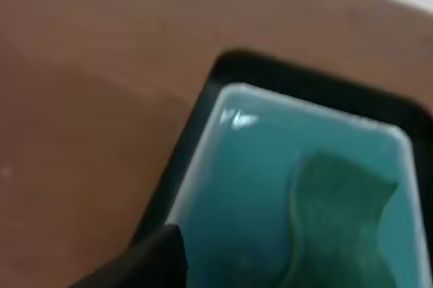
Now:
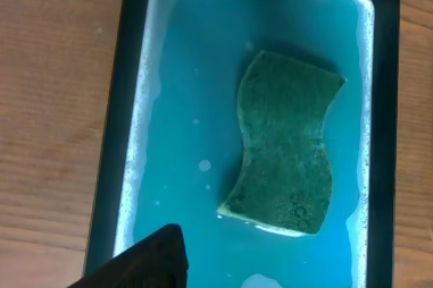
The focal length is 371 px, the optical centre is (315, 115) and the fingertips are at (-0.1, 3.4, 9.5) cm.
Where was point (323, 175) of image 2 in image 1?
[386, 279]
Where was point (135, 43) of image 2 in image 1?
[195, 137]
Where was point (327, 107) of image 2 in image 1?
[383, 210]
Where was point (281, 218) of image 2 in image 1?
out of view
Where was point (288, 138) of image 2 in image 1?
[345, 233]
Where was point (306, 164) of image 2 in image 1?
[366, 264]
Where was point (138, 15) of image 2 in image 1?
[201, 118]
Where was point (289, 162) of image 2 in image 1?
[348, 256]
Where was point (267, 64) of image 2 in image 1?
[322, 160]
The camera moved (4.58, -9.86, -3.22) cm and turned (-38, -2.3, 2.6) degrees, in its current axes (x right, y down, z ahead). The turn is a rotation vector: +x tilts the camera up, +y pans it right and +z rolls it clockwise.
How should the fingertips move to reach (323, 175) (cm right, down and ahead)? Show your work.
In image 1: (386, 279)
Lens distortion: small
Without the rotation = (386, 279) rotated by (38, 2.3, -2.6) degrees = (399, 18)
Parallax in y = 18 - 175 = -157 px
Pixels from centre = 18 - 115 = -97 px
Depth = (focal length * move down - pixels from centre * move ahead) / parallax = (371 * (-9.86) - (-97) * (-3.22)) / (-157) = (-3658.06 - 312.34) / (-157) = -3970.4 / (-157) = 25.3 cm
Right of the camera = (x - centre x) * depth / focal length = (323 - 315) * 25.3 / 371 = 0.5 cm
Down from the camera = (y - centre y) * depth / focal length = (175 - 115) * 25.3 / 371 = 4.1 cm
Offset = (right, down, depth) - fingertips = (0.5, 4.1, 25.3) - (-0.1, 3.4, 9.5) = (0.6, 0.7, 15.8) cm
Would closing now pinch that exact spot? no
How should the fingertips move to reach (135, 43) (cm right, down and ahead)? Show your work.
In image 1: (195, 137)
Lens distortion: small
Without the rotation = (195, 137) rotated by (38, 2.3, -2.6) degrees = (184, -132)
Parallax in y = -132 - 43 = -175 px
Pixels from centre = -132 - 115 = -247 px
Depth = (focal length * move down - pixels from centre * move ahead) / parallax = (371 * (-9.86) - (-247) * (-3.22)) / (-175) = (-3658.06 - 795.34) / (-175) = -4453.4 / (-175) = 25.4 cm
Right of the camera = (x - centre x) * depth / focal length = (135 - 315) * 25.4 / 371 = -12.3 cm
Down from the camera = (y - centre y) * depth / focal length = (43 - 115) * 25.4 / 371 = -4.9 cm
Offset = (right, down, depth) - fingertips = (-12.3, -4.9, 25.4) - (-0.1, 3.4, 9.5) = (-12.2, -8.3, 15.9) cm
Would closing now pinch that exact spot? no
